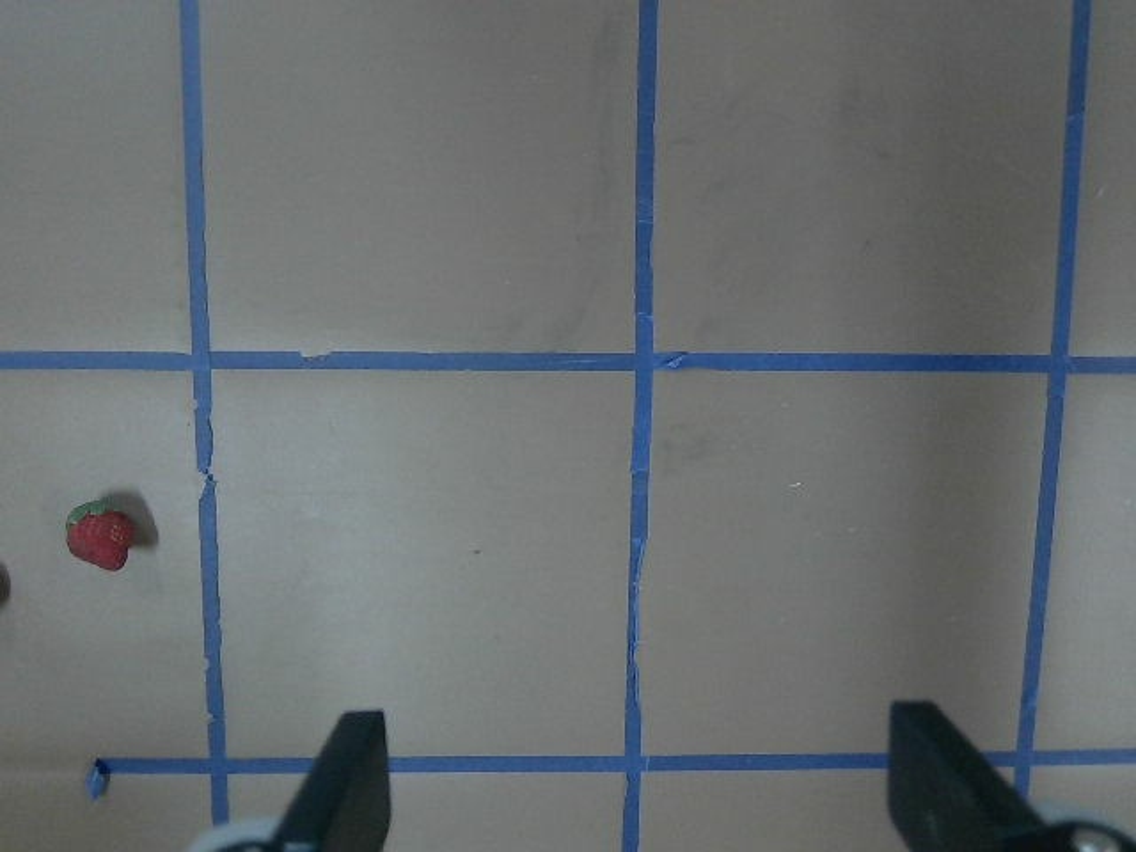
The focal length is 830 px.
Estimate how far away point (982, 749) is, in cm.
49.2
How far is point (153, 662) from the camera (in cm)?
47.0
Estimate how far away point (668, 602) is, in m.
0.475
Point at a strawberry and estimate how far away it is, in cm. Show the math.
Pixel: (100, 533)
Edge pixels: (68, 520), (129, 545)
Size in the image = sqrt((129 - 68)**2 + (545 - 520)**2) = 66 px
Physical size ~ 3.3 cm
Depth = focal length * physical size / size in the image = 830 * 3.3 / 66 = 41.5 cm
